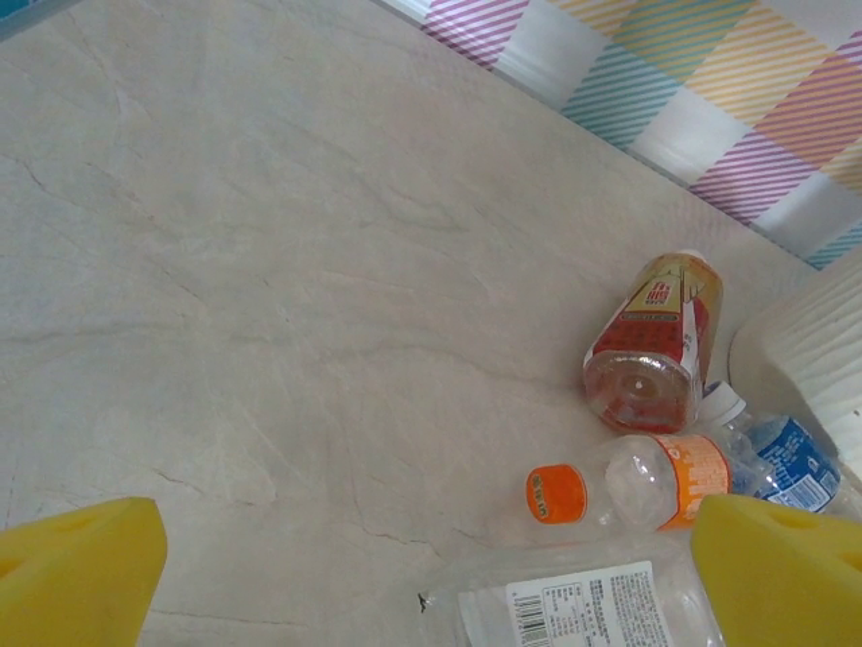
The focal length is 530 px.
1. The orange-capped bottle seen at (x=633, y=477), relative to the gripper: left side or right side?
Confirmed: right.
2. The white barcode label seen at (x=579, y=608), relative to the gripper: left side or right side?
Confirmed: right.
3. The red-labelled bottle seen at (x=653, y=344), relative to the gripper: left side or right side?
Confirmed: right.
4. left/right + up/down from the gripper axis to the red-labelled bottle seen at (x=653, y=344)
To center the red-labelled bottle seen at (x=653, y=344) on the tool axis, the gripper moves 5.5 in right and 3.1 in down.
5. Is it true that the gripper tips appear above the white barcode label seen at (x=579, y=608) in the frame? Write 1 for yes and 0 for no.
1.
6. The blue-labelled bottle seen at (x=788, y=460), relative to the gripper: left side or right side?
Confirmed: right.
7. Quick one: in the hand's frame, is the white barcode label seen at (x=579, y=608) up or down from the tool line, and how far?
The up/down move of the end effector in its own frame that lines it up with the white barcode label seen at (x=579, y=608) is 5.6 in down.
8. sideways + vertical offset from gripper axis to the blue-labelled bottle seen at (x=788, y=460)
Shift 9.0 in right and 5.8 in down.
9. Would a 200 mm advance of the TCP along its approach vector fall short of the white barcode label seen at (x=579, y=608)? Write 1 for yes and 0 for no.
0
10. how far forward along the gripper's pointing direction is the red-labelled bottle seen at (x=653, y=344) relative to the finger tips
Looks like 8.4 in.
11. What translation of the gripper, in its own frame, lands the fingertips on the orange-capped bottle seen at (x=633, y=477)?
You'd move 4.5 in right, 5.0 in down and 5.9 in forward.
